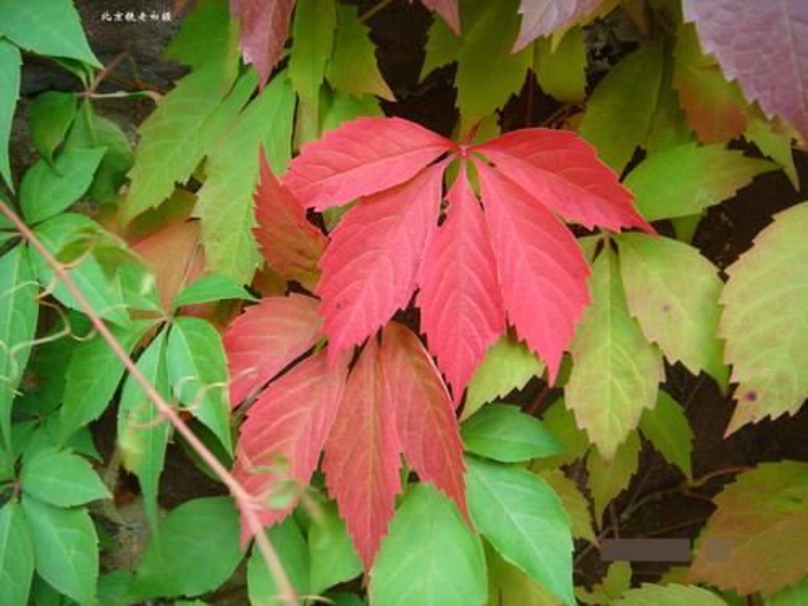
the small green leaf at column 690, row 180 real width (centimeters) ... 2.8
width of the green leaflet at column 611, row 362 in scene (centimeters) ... 3.6
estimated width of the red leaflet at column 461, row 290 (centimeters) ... 2.9
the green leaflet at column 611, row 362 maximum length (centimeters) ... 8.4
